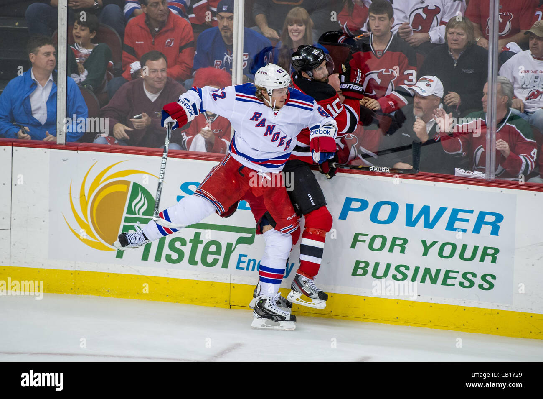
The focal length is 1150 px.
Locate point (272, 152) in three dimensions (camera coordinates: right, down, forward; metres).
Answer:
(0.01, -0.30, 7.30)

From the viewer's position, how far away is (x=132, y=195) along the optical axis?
8336 mm

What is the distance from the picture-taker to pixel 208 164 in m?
8.16

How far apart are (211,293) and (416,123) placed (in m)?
1.90

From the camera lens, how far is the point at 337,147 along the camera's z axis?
321 inches

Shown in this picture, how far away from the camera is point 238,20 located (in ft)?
26.5

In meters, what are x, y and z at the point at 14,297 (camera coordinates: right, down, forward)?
(-1.83, 0.69, 8.15)

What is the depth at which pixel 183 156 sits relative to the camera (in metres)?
8.21

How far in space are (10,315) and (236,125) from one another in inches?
73.3

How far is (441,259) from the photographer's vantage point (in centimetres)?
771

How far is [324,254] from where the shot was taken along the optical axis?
8.02 metres

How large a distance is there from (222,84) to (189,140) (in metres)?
0.48

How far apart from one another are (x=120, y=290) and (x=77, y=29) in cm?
192

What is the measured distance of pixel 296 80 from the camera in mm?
7910

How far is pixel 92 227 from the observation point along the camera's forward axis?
844 cm

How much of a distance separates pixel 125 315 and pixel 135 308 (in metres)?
0.43

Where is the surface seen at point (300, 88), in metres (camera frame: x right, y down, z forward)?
(0.20, -0.76, 7.85)

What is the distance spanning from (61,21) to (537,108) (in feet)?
11.2
